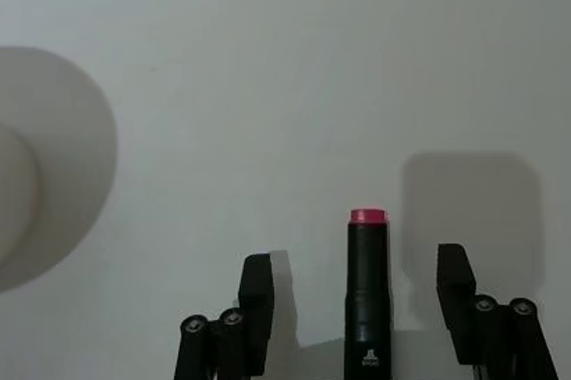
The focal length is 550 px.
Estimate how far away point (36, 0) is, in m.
0.217
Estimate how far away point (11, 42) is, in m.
0.214
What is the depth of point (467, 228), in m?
0.201
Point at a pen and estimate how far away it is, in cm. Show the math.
Location: (369, 262)
Edges: (346, 295), (390, 295)
Size in pixels = 390 - 346 = 44 px
Physical size ≈ 1.5 cm
Depth = focal length · physical size / size in pixels = 550 · 1.5 / 44 = 18.8 cm
